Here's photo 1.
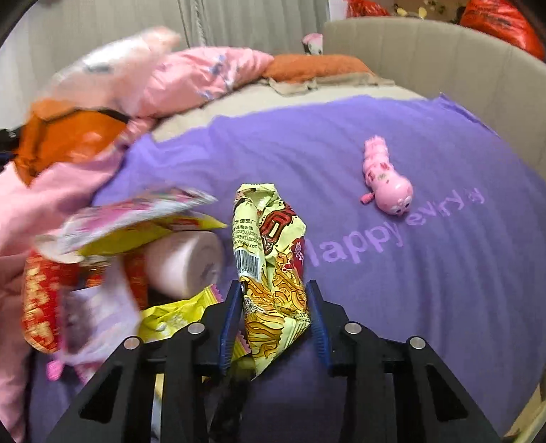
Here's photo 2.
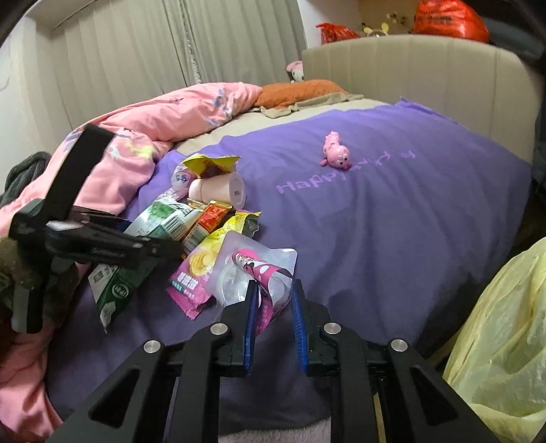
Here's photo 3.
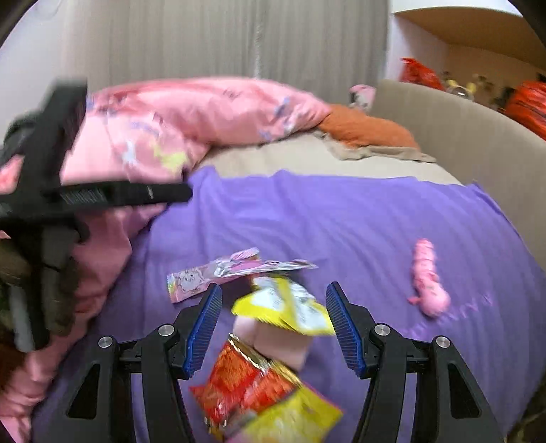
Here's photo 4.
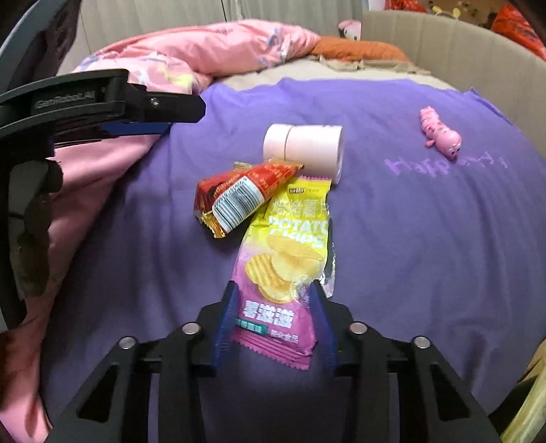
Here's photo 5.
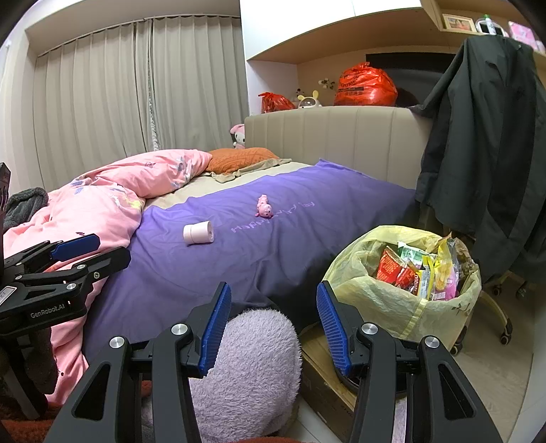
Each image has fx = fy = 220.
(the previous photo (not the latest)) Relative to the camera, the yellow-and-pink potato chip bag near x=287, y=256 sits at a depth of 132 millimetres.
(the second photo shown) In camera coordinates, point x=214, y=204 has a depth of 266 millimetres.
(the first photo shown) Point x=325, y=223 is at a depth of 185 millimetres.
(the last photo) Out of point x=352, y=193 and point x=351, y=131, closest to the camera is point x=352, y=193.
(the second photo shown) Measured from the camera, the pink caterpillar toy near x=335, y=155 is 319 millimetres away.
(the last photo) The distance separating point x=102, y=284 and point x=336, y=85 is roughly 1928 millimetres.
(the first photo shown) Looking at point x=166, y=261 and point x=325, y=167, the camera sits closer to point x=166, y=261.
